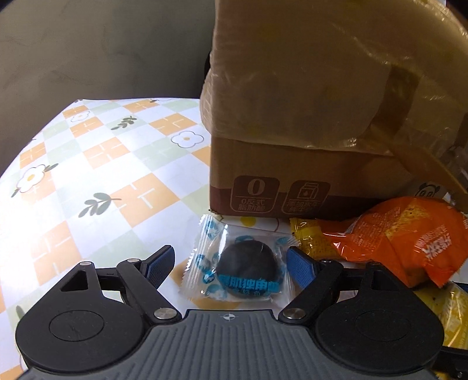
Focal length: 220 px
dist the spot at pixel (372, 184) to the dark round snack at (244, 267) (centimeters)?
13.1
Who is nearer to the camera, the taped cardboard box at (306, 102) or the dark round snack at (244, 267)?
taped cardboard box
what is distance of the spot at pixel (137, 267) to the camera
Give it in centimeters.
9.7
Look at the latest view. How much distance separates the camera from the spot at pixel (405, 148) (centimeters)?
13.3
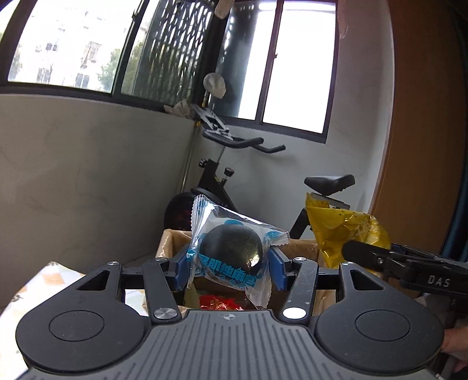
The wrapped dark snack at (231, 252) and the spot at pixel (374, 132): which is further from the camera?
spot at pixel (374, 132)
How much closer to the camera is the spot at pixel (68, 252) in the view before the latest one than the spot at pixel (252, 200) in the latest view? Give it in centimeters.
126.2
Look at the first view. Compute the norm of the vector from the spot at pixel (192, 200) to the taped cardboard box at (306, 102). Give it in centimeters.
13.9
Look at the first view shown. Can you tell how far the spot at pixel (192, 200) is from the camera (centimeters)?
21.1
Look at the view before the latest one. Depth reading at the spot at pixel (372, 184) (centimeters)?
16.5
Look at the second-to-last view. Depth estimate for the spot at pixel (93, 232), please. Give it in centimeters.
17.3
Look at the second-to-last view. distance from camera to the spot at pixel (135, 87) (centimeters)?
96.4
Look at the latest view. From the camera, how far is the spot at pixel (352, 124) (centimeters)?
106.1
